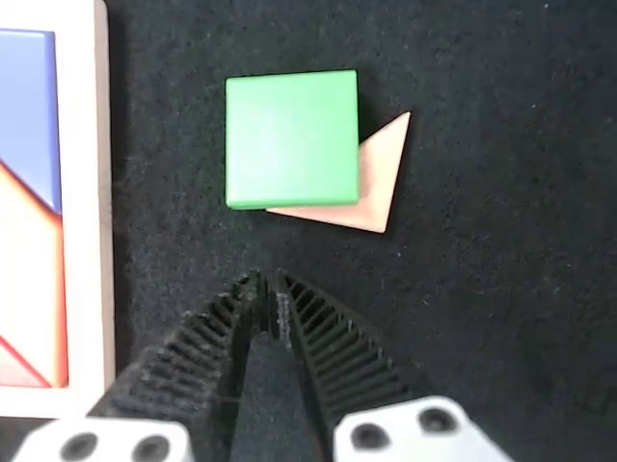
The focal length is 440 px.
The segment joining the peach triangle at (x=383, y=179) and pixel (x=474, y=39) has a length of 2 inches.
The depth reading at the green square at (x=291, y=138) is 4 inches.
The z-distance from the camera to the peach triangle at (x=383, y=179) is 5 inches.
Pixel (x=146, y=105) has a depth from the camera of 5 inches.
